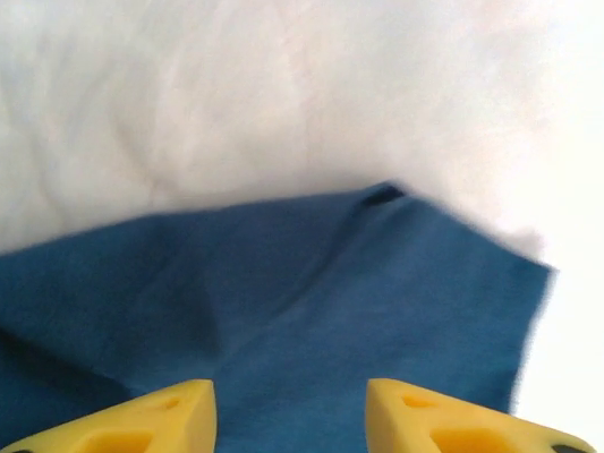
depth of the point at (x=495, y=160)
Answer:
5.5 inches.
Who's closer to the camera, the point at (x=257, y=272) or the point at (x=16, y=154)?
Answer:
The point at (x=16, y=154).
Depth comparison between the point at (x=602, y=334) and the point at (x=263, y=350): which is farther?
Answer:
The point at (x=602, y=334).
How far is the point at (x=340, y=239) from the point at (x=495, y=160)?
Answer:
2.3 inches.
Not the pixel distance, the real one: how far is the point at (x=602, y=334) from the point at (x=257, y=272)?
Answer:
6.4 inches.
